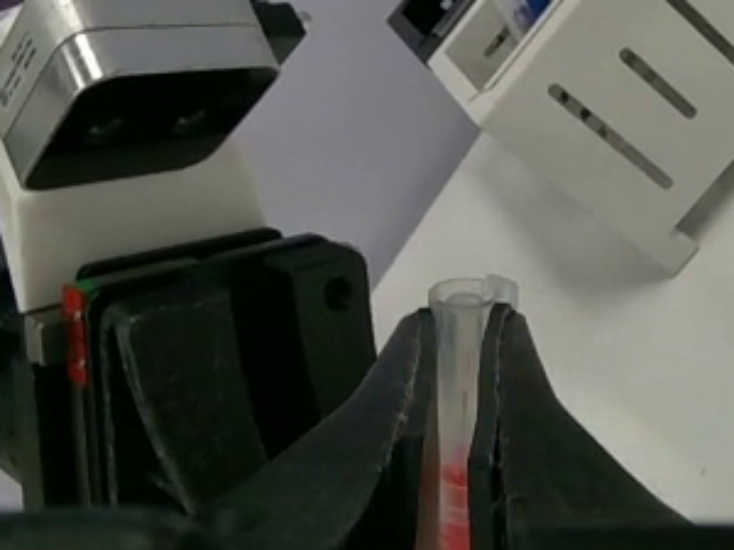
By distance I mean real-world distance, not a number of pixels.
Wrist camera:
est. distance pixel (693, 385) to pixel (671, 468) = 0.04 metres.
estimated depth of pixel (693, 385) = 0.40 metres.
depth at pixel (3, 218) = 0.20 metres.
